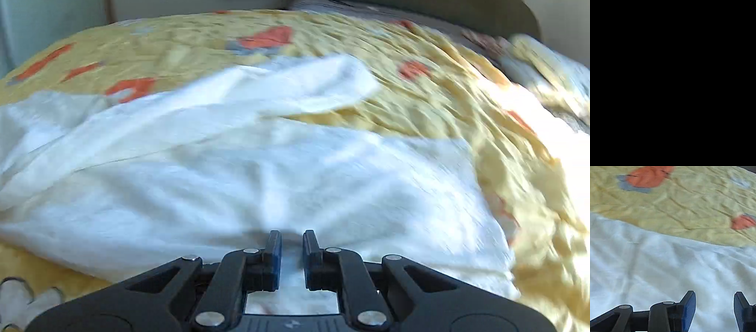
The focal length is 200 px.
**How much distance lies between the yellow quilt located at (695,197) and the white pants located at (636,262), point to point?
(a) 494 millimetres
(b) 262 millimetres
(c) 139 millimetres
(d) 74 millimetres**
b

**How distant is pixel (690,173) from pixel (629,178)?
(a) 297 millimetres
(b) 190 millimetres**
b

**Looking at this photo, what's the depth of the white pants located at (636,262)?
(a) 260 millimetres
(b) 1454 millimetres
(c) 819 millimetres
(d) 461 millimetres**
a

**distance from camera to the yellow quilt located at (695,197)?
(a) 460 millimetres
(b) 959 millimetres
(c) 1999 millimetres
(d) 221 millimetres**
a

